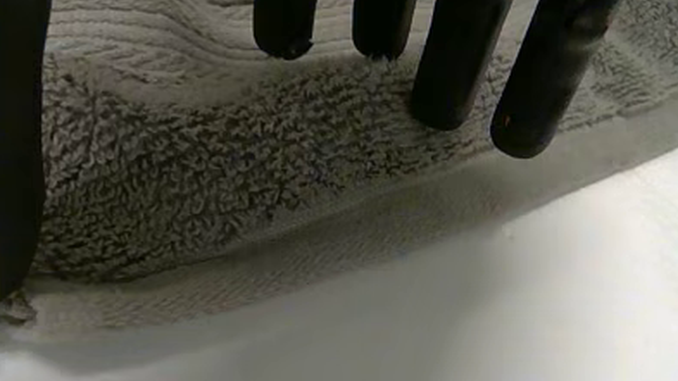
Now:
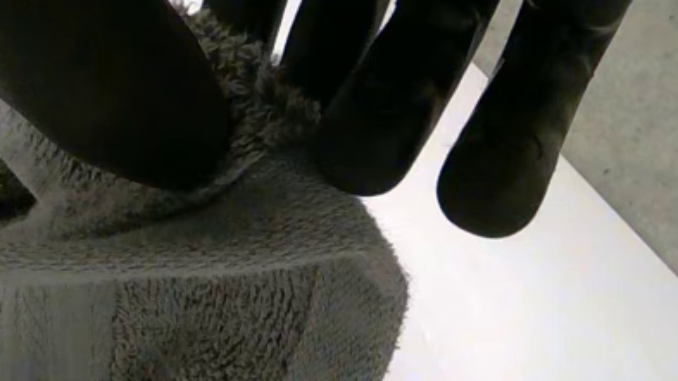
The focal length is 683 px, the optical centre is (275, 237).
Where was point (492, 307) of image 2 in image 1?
out of view
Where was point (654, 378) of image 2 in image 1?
out of view
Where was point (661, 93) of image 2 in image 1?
out of view
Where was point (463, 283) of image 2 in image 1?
out of view
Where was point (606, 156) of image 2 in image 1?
out of view
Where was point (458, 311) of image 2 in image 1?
out of view
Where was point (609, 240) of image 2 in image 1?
out of view
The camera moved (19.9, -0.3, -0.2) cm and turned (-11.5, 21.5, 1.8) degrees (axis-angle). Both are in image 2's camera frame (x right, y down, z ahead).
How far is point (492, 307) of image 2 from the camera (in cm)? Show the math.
Match in image 1: out of view, so can't triangulate
Estimated depth ≈ 38.2 cm
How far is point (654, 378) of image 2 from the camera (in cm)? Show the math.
Match in image 1: out of view, so can't triangulate
Estimated depth ≈ 45.0 cm
